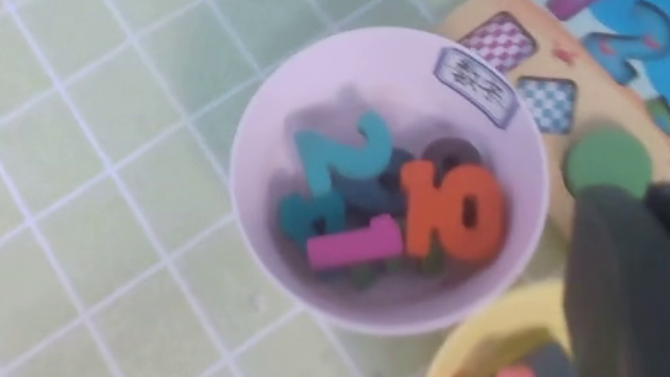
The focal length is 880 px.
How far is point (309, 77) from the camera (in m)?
0.37
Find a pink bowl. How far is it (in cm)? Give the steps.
Location: (415, 77)
Endpoints: (265, 83), (516, 277)
Size in the image = sqrt((516 - 265)^2 + (277 - 83)^2) = 317 px
True size: about 12.3 cm
Distance from the camera = focal length * true size / size in the image = 880 * 12.3 / 317 = 34.1 cm
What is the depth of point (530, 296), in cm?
32.5
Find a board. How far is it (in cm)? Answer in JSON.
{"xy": [632, 26], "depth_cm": 40.2}
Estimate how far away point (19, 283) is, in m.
0.37
